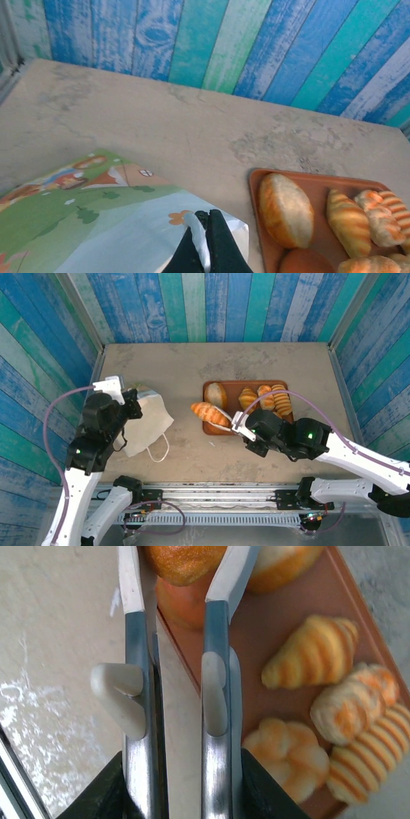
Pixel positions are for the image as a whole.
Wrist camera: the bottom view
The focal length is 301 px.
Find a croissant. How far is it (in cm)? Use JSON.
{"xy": [312, 652], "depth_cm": 33.2}
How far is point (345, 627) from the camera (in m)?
0.350
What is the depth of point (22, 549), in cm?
29.6
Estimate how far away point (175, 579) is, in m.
0.109
